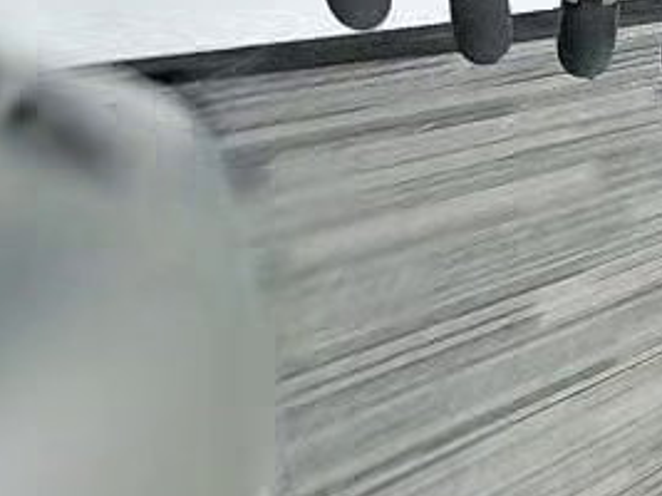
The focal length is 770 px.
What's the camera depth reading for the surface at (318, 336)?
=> 0.65 metres
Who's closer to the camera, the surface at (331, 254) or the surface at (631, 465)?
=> the surface at (331, 254)
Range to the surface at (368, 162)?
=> 0.67 metres
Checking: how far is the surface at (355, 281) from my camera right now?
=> 0.66 metres
